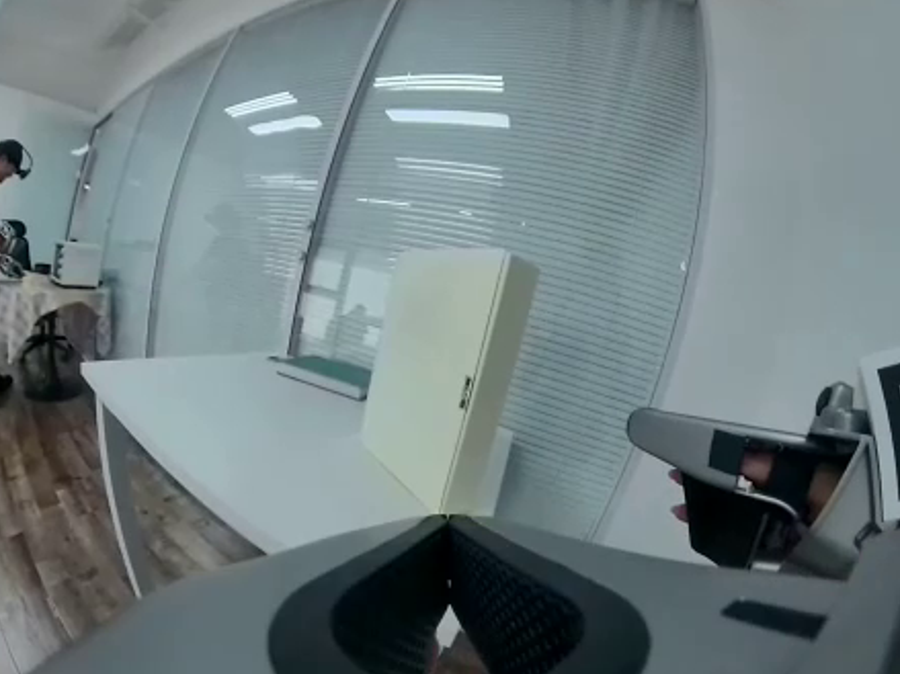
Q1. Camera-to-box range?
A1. Roughly 36.0 centimeters from the viewpoint.

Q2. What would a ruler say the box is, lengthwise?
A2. Looks like 30.5 centimeters.

